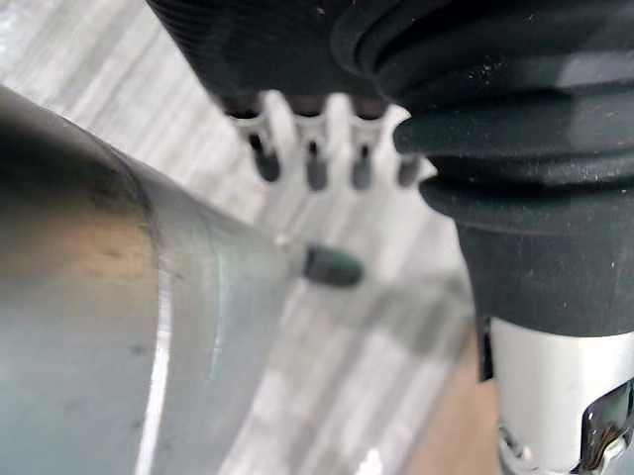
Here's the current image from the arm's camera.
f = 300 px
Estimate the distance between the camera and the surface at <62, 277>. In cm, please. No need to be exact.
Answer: I'd say 8 cm.
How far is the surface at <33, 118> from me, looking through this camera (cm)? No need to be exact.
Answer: 8 cm from the camera.
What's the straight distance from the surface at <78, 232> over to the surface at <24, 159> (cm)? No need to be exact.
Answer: Around 2 cm, point to point.
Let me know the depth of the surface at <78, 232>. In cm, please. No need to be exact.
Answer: It's 8 cm away.
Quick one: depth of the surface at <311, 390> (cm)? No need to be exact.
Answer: I'd estimate 51 cm.
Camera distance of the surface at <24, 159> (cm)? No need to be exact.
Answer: I'd estimate 8 cm.
